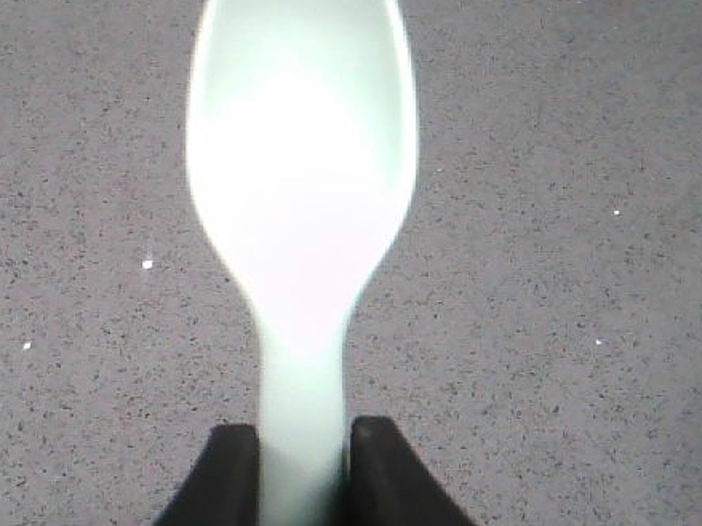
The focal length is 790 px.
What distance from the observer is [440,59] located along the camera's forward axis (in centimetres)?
65.9

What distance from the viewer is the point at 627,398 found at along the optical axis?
0.505 meters

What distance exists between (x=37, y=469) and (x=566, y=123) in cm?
47.0

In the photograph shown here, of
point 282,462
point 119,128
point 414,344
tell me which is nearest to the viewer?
point 282,462

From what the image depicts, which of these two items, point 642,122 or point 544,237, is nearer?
point 544,237

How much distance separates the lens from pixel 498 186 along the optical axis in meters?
0.589

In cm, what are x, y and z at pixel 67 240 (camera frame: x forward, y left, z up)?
(46.9, 17.0, 1.3)

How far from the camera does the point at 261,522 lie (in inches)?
4.39

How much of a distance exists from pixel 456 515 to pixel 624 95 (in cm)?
65.9

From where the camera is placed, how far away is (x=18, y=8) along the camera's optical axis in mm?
571

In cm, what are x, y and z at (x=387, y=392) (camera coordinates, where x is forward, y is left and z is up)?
(46.5, -2.1, -7.6)

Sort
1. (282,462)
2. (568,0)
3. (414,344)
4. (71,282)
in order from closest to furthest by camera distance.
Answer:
(282,462) < (71,282) < (414,344) < (568,0)

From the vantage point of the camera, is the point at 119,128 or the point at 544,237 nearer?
the point at 119,128

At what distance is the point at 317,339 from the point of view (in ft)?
0.394

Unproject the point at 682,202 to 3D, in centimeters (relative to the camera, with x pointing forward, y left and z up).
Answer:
(62.5, -24.9, 4.6)

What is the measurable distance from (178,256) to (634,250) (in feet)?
1.057

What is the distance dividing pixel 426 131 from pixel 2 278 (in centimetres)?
31.9

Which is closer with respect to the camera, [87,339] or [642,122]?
[87,339]

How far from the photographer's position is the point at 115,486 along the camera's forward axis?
392mm

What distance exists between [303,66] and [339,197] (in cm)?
2.8

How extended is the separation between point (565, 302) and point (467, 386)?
103 mm

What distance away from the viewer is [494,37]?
2.273ft

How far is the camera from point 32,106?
20.55 inches
